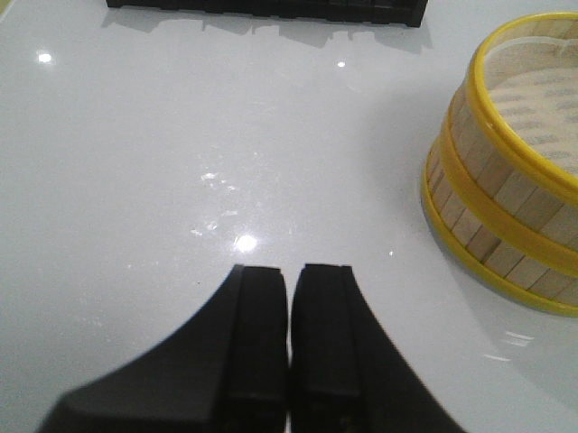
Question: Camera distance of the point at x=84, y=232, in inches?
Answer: Roughly 15 inches.

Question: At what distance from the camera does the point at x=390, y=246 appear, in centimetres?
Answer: 38 centimetres from the camera.

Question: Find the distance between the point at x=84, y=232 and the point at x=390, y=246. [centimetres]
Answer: Roughly 26 centimetres in a straight line.

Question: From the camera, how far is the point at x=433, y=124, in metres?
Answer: 0.47 metres, roughly.

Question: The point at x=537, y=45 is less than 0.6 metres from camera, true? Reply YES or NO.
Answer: YES

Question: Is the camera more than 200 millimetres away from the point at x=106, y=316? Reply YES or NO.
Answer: YES

